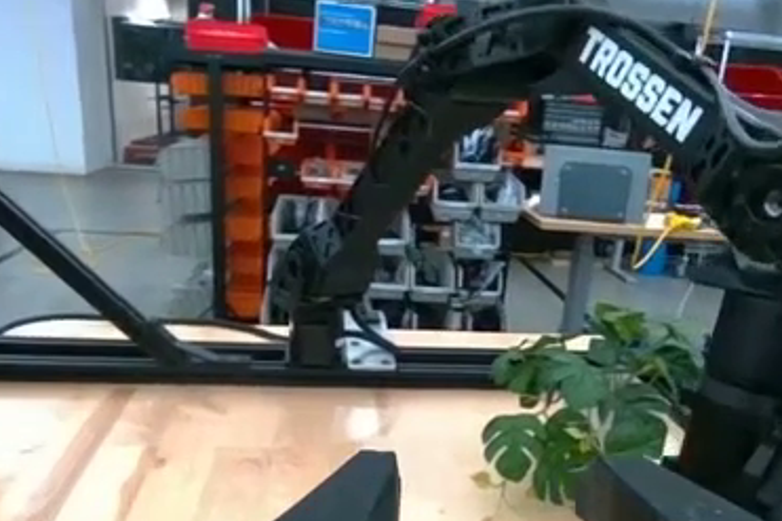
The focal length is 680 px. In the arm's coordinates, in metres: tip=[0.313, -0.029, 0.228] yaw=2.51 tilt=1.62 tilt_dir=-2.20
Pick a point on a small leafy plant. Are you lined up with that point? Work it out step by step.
Small leafy plant: at (595, 397)
Where the gripper would land if it went straight down: below the image
Error right in the image ≈ 0.125 m
Error up in the image ≈ 0.381 m
Image right, in the arm's axes = (cos(yaw), sin(yaw)) = (cos(2.51), sin(2.51)) = (-0.807, 0.590)
Image up, in the arm's axes = (-sin(yaw), cos(yaw)) = (-0.590, -0.807)
Move = error right × image right + error up × image up = 0.125 × (-0.807, 0.590) + 0.381 × (-0.590, -0.807) = (-0.326, -0.234) m
Goal = tip + move = (0.313, -0.029) + (-0.326, -0.234) = (-0.013, -0.263) m
Length of the move = √((-0.326)² + (-0.234)²) = 0.401 m
Lined up (within 0.02 m)? 0.401 ≥ 0.02, so no
